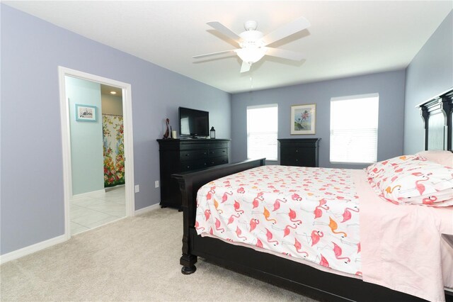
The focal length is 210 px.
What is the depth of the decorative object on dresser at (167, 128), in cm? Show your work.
Opposite edges: (168, 118), (165, 138)
Physical size ≈ 37.9 cm
Size in the image = √((168 - 165)² + (138 - 118)²) = 20 px
Distance = focal length · physical size / size in the image = 210 · 37.9 / 20 = 397.9 cm
